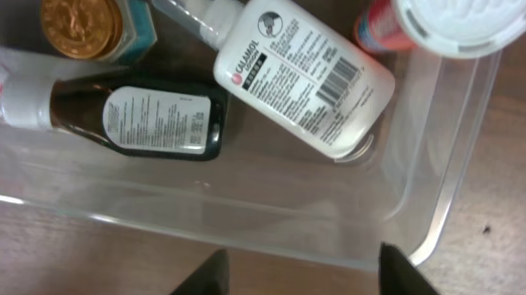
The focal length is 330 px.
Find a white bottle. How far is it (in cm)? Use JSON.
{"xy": [290, 67], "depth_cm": 18.0}
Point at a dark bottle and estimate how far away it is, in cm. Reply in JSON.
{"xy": [151, 117], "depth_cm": 18.2}
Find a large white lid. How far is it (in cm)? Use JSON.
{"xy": [470, 7], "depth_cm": 7.3}
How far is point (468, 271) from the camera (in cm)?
24.5
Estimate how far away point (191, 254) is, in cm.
26.6
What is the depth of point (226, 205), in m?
0.250
